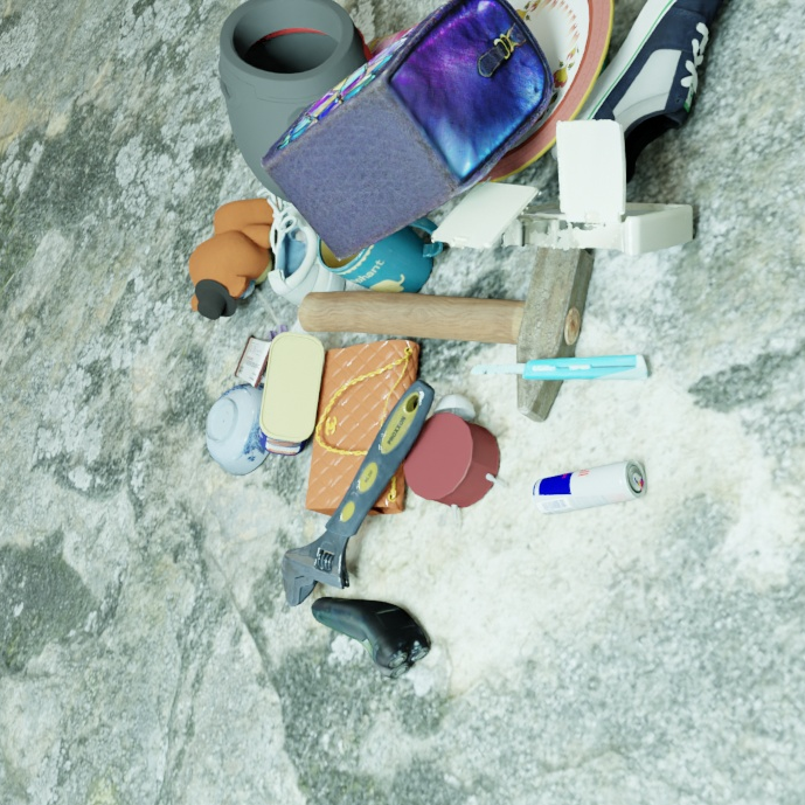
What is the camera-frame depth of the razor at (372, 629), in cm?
102.3
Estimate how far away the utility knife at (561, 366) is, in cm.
91.9
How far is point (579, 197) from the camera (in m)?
0.82
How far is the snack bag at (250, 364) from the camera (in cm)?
124.4
